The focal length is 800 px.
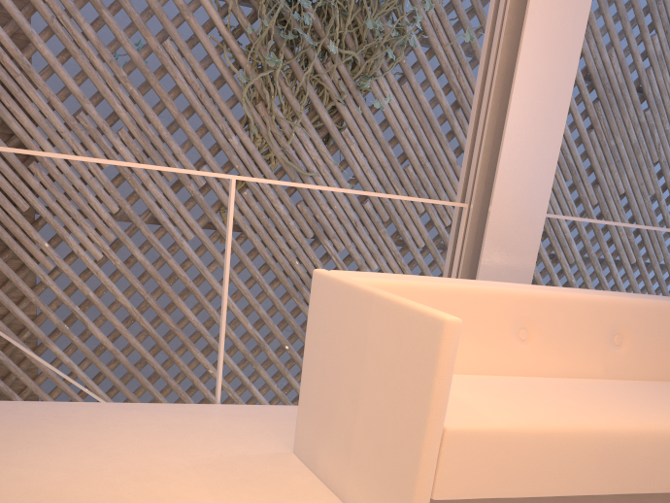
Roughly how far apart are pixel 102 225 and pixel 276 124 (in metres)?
0.77

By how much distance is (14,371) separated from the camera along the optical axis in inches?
116

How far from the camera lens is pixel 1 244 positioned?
3.00 meters

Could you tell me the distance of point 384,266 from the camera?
3.67 meters

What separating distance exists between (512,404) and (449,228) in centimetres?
269

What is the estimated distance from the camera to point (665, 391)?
146 cm

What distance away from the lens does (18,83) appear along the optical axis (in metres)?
2.92

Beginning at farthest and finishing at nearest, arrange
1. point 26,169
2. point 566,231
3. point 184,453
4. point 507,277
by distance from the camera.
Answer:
point 566,231 > point 26,169 > point 507,277 > point 184,453

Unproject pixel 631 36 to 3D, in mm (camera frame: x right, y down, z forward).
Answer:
(1320, -890, 4143)

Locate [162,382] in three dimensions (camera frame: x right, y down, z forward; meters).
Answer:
(-1.02, 0.74, 4.72)

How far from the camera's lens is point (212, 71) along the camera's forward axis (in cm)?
469

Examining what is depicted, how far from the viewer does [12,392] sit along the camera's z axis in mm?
2961

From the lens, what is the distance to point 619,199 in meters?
4.27

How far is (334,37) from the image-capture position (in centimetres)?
343

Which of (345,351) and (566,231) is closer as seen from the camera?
(345,351)

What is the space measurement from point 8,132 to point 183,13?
73 cm

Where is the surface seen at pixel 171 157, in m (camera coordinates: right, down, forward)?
(-0.60, -0.32, 3.18)

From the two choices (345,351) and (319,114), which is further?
(319,114)

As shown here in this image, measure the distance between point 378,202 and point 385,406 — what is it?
2.46 metres

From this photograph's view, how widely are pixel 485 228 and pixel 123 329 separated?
1.70m

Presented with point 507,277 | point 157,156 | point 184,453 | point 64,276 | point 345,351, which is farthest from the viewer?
point 64,276

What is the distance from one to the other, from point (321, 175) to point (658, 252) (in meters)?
2.01

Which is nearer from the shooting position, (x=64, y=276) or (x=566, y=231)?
(x=566, y=231)
